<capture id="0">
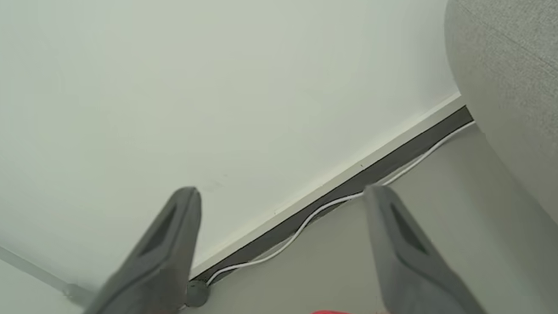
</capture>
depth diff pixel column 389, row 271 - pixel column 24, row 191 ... -635 mm
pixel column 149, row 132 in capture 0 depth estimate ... 688 mm
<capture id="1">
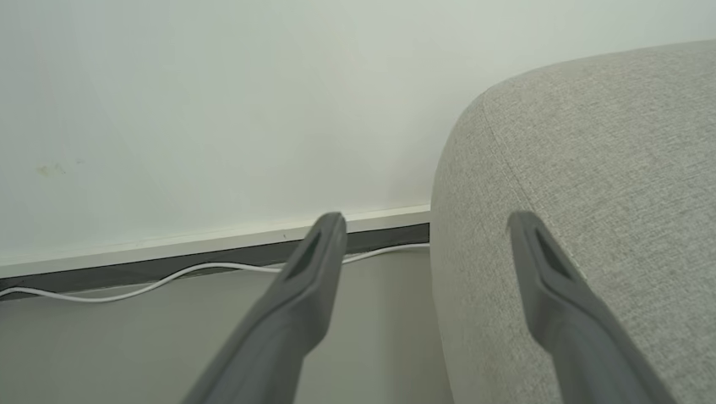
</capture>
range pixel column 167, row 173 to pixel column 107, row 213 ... 106 mm
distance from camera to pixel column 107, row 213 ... 559 mm
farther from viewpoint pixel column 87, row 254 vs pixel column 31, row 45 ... pixel column 87, row 254
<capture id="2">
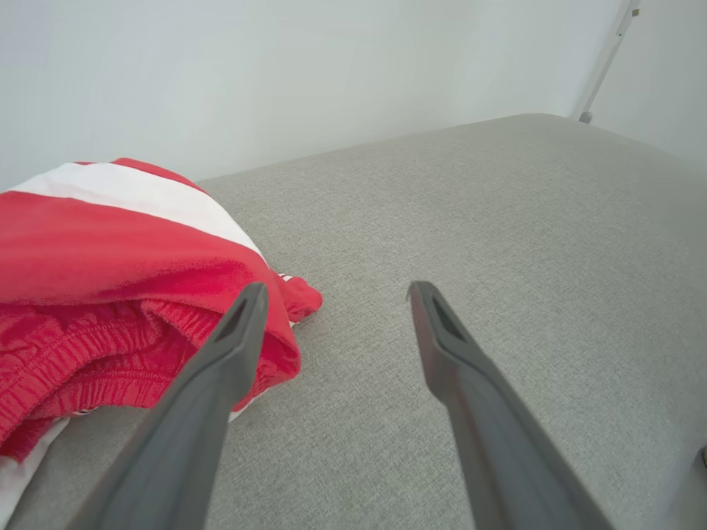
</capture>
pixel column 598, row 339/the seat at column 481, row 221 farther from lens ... the seat at column 481, row 221
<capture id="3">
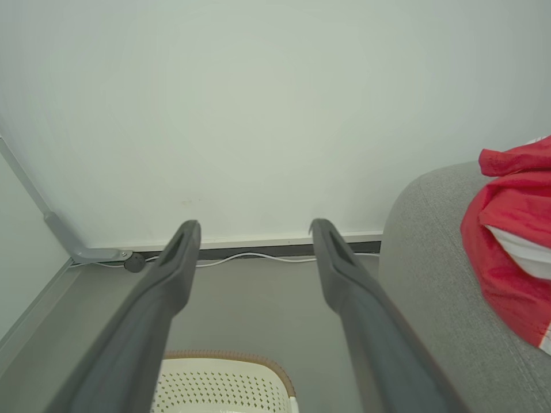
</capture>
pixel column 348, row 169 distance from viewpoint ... 610 mm
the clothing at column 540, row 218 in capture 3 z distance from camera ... 218 mm
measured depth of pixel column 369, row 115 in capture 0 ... 702 mm
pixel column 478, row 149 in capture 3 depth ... 567 mm
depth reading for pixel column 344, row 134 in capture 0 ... 719 mm
